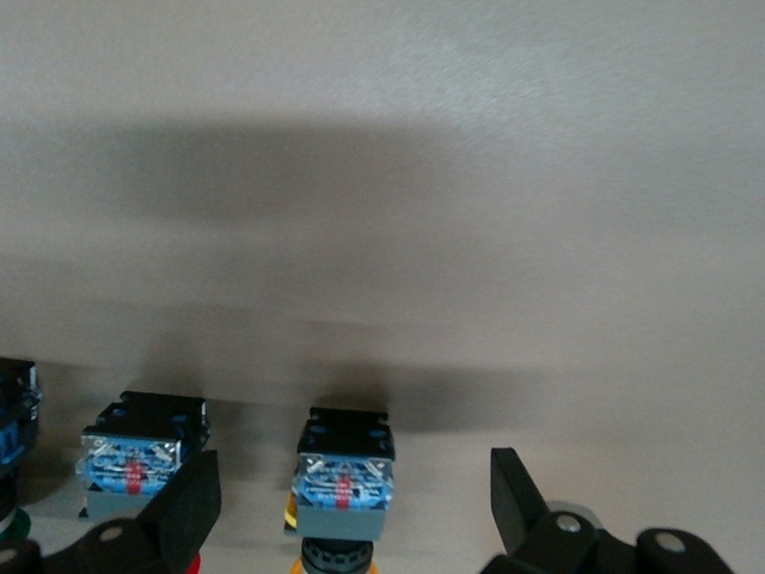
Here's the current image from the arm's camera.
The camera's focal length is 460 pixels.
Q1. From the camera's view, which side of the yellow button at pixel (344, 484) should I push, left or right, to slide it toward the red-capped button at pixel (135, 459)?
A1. right

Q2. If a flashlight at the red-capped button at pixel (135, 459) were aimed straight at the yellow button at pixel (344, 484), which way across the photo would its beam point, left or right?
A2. right

